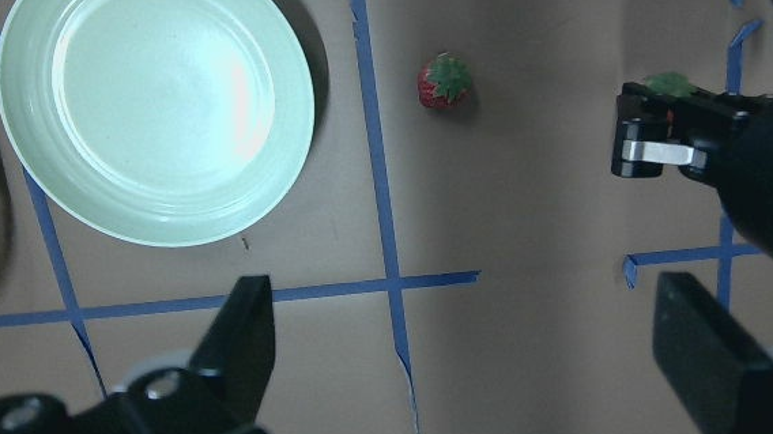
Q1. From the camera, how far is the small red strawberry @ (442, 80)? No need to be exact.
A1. 0.38 m.

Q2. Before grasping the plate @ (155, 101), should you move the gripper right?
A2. No.

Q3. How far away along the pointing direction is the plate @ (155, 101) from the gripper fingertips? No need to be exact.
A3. 0.26 m.

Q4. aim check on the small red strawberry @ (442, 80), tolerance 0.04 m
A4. Yes.

